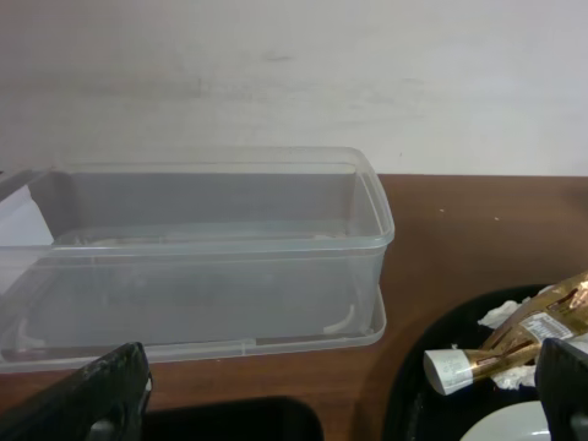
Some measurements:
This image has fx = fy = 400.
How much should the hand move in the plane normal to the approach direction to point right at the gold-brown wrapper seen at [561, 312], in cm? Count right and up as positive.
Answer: [16.5, -12.3]
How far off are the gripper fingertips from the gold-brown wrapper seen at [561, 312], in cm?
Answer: 26.7
